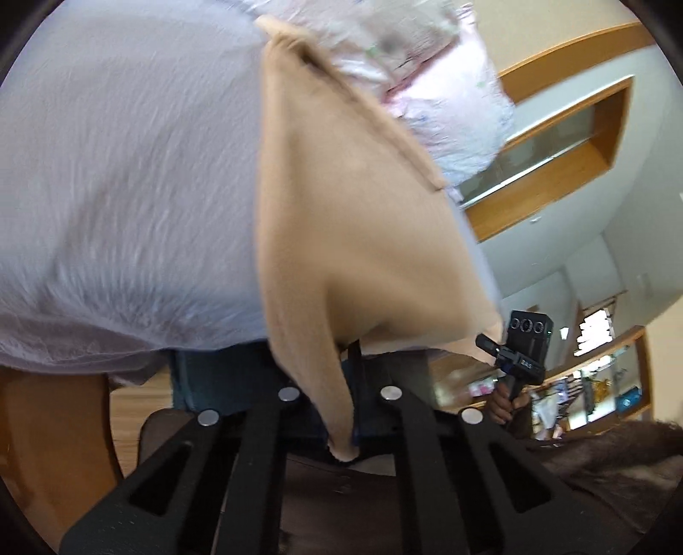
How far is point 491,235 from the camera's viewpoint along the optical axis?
5.519 ft

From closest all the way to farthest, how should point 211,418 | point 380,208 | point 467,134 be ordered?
point 211,418 → point 380,208 → point 467,134

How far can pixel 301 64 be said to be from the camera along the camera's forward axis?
181 mm

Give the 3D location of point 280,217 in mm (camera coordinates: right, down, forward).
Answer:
(-22, -22, 93)

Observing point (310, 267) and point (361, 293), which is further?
point (361, 293)

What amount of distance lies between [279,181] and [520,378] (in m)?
0.383

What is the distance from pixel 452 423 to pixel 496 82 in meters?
0.770

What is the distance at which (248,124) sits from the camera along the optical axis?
112mm

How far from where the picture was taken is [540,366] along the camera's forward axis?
27.6 cm

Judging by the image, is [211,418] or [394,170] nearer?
[211,418]

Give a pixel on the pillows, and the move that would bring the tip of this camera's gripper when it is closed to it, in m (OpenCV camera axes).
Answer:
(444, 86), offset (0.231, -0.463, 0.305)

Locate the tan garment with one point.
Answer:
(354, 239)

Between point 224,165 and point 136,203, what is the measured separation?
0.039 metres

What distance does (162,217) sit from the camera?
7.2 centimetres

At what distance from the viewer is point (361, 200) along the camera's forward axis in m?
0.156

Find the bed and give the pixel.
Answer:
(106, 179)

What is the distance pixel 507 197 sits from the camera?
5.248ft

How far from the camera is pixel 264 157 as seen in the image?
105mm

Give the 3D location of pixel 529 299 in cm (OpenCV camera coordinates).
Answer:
(331.6, 37.4, 371.3)

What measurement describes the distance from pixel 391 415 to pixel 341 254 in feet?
0.224
